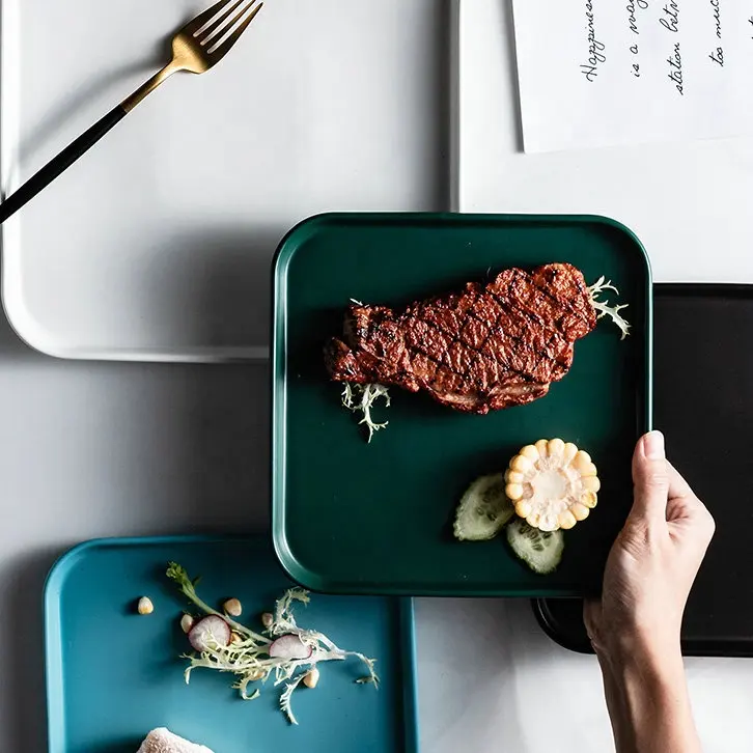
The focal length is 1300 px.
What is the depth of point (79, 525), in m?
0.757
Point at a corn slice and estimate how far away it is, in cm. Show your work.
Position in the image: (552, 484)
Edges: (508, 468), (596, 500)
Apparent size = sqrt((596 - 508)^2 + (500 - 468)^2) = 94 px
True size: about 5.0 cm
Distance from the camera = focal length * true size / apparent size = 1300 * 5.0 / 94 = 69.1 cm
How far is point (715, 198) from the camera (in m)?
0.755
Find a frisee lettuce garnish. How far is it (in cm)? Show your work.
Position in the image: (260, 645)
Edges: (167, 575), (377, 685)
Apparent size = sqrt((377 - 167)^2 + (685 - 575)^2) = 237 px
True size: about 13.6 cm
Distance from the camera = focal length * true size / apparent size = 1300 * 13.6 / 237 = 74.6 cm
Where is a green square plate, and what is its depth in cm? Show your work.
Position in the image: (424, 438)
Edges: (315, 587), (574, 217)
Apparent size = sqrt((574 - 315)^2 + (587 - 217)^2) = 452 px
True size: about 24.4 cm
Distance from the camera = focal length * true size / apparent size = 1300 * 24.4 / 452 = 70.2 cm
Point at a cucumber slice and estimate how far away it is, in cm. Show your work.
Position in the image: (483, 509)
Edges: (466, 540), (502, 474)
Apparent size = sqrt((502 - 466)^2 + (540 - 474)^2) = 75 px
True size: about 4.1 cm
Distance from the camera = focal length * true size / apparent size = 1300 * 4.1 / 75 = 71.1 cm
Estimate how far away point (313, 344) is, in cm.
70.0
